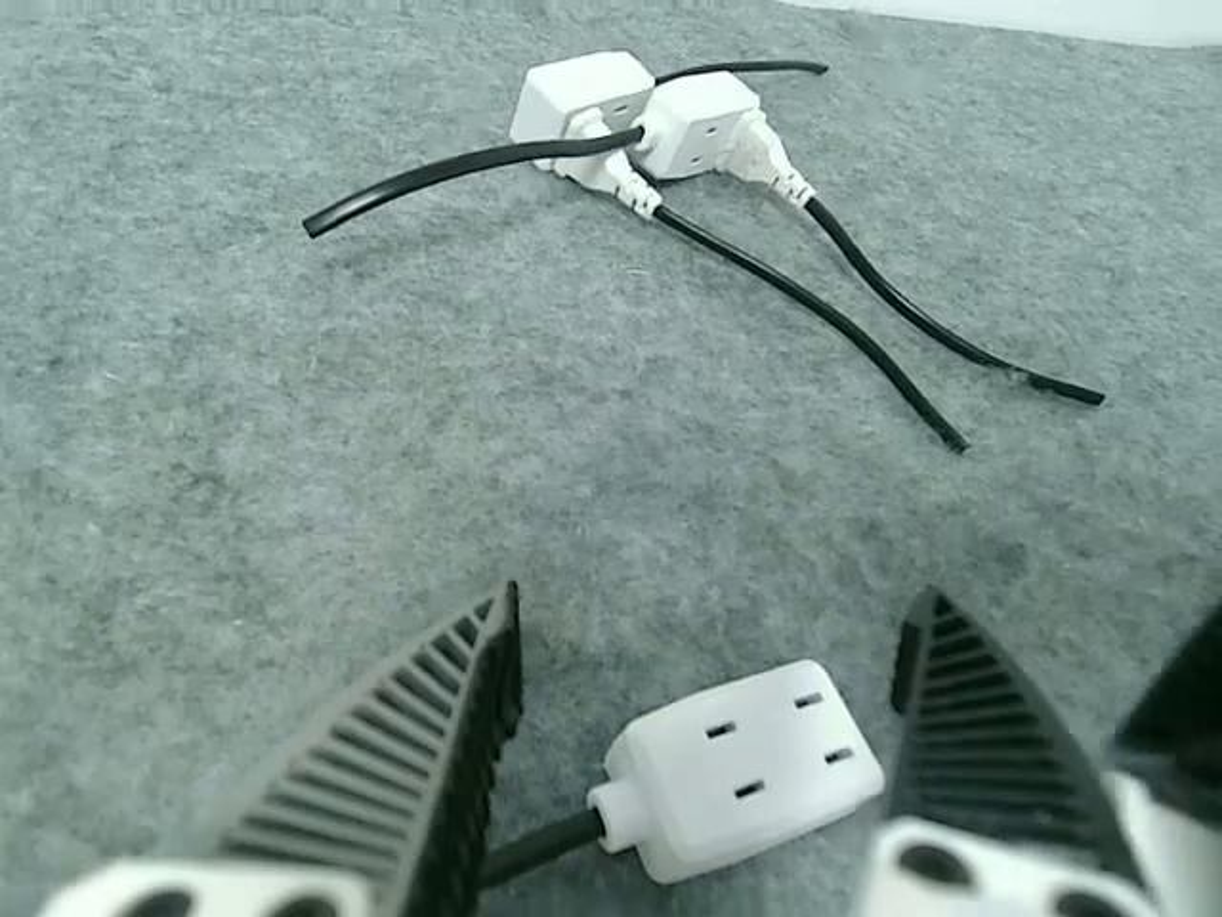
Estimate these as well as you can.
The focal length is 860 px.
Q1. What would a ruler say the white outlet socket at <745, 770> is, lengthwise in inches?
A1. 2.2 inches

